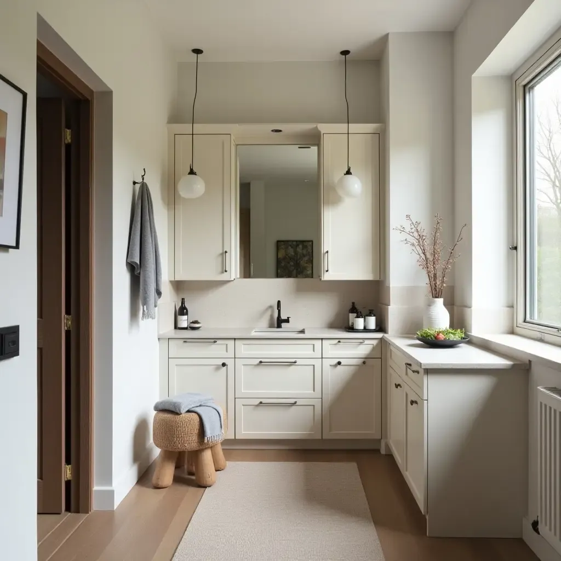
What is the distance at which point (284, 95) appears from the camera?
391 centimetres

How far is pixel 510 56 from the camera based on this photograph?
111 inches

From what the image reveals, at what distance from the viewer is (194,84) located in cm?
393

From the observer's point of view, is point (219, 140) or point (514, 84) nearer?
point (514, 84)

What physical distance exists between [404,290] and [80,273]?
2.12 meters

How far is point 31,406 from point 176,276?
6.58 ft

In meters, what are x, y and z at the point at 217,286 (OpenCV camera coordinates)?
(-0.50, 0.05, 3.96)

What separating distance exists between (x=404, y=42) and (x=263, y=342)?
2.34 metres

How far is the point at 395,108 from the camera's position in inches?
138

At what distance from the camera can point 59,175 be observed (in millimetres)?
2514

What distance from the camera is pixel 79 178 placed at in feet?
8.38

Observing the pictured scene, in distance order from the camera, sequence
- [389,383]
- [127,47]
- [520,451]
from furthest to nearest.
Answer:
[389,383] → [127,47] → [520,451]

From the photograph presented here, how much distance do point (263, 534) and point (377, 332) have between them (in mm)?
1671

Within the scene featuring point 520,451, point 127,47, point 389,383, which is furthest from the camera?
point 389,383

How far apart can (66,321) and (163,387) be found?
1094mm

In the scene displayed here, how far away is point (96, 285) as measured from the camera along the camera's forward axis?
2584 mm

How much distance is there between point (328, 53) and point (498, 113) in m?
1.39

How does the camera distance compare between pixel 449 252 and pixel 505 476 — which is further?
pixel 449 252

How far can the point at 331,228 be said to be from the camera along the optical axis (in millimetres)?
3637

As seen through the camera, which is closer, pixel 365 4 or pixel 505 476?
pixel 505 476

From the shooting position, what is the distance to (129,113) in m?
2.86

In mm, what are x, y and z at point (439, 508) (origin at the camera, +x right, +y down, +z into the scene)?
(739, 1063, 2314)

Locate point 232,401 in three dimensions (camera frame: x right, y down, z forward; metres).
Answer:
(-0.34, 0.85, 3.47)
